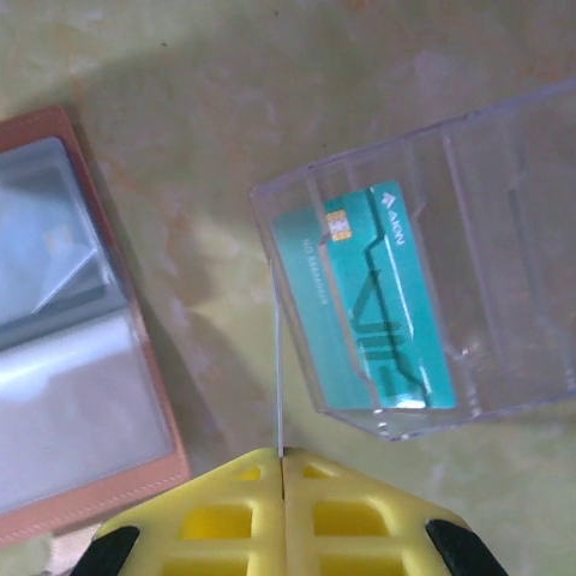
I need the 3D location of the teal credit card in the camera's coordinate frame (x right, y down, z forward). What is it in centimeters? (4.4, 1.4, 17.3)
